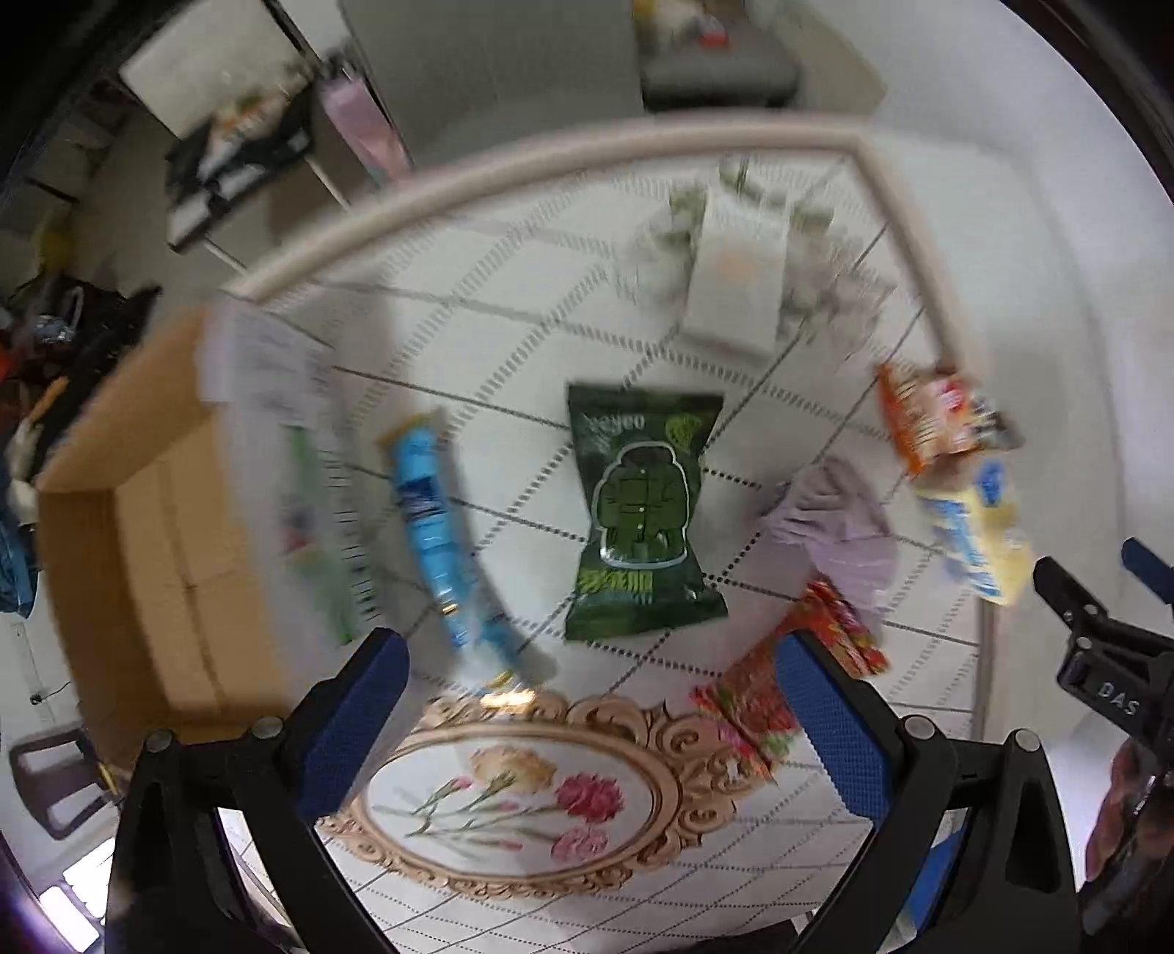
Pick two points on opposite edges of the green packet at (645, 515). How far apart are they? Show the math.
Actual size ≈ 12.6 cm
Opposite edges: (645, 632), (647, 388)
Size in the image = sqrt((647 - 645)^2 + (632 - 388)^2) = 244 px
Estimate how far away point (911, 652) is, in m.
0.240
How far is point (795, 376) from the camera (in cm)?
23.7
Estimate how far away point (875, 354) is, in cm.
23.5
